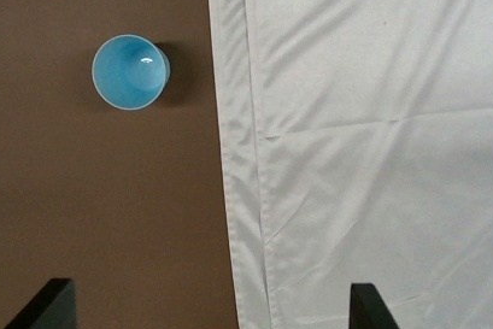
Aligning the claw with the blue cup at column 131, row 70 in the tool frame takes 12.3 centimeters to the left and 9.5 centimeters up.
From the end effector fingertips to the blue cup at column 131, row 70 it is 43.1 centimeters.
